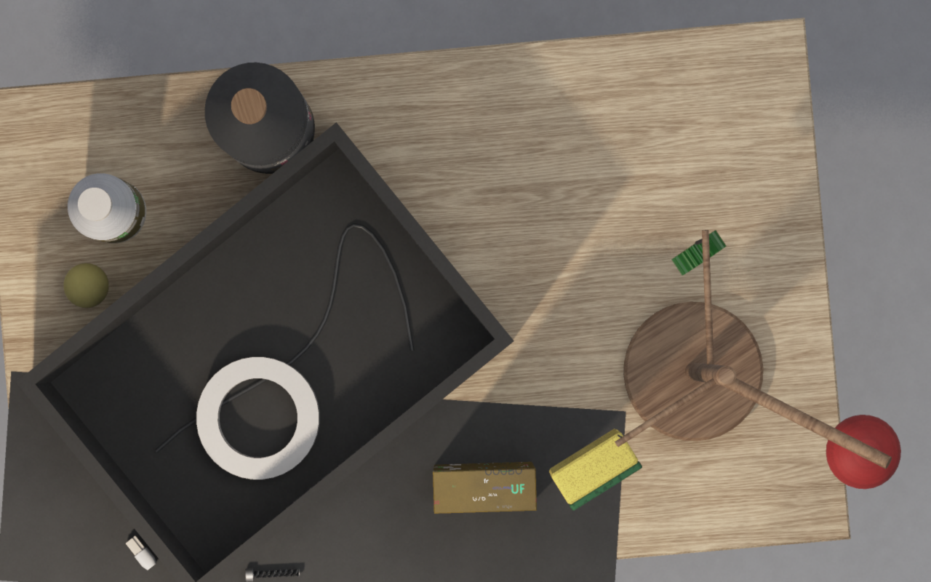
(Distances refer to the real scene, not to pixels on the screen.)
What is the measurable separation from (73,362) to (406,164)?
14.55 inches

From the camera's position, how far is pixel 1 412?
159.00 inches

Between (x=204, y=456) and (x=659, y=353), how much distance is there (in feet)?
1.462

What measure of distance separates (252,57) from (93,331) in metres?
0.998

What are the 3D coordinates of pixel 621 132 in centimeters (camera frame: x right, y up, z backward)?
(14.9, 15.1, -322.6)

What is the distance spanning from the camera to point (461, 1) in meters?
4.046

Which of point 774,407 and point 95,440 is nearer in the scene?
point 774,407

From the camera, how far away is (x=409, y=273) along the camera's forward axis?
322.0 centimetres

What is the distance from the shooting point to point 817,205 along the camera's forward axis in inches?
126.97

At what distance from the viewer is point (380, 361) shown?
3219 millimetres

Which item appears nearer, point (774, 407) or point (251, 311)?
point (774, 407)

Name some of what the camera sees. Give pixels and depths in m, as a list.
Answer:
- box [484,487]: 3.049 m
- sponge [594,469]: 2.950 m

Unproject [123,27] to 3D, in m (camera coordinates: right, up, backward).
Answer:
(-0.411, 0.317, -4.045)

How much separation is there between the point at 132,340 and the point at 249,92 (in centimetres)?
39.8

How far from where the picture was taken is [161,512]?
321.7cm

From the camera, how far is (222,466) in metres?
3.190

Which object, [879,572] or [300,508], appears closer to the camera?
[300,508]

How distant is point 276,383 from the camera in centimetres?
319.1
